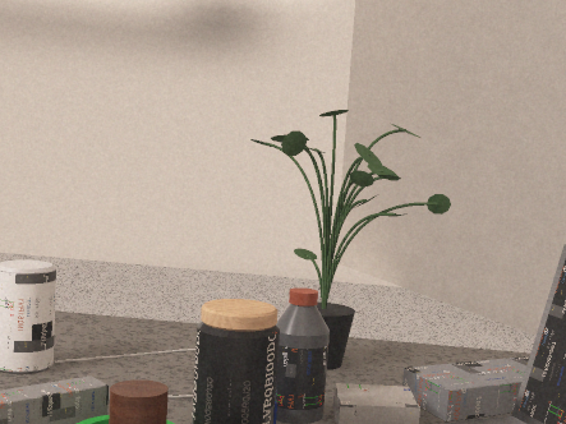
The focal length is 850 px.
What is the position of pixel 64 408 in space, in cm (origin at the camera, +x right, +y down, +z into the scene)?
(-19.9, 18.0, 78.9)

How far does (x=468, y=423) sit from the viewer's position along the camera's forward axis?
33.90 inches

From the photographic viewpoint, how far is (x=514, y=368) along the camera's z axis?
3.251ft

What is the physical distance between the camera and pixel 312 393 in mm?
869

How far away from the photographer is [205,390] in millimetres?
747

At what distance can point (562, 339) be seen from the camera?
2.805ft

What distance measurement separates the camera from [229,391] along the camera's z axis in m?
0.738

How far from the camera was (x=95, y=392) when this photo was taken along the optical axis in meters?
0.807

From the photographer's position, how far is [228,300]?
0.788 m

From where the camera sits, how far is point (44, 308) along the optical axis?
3.232ft
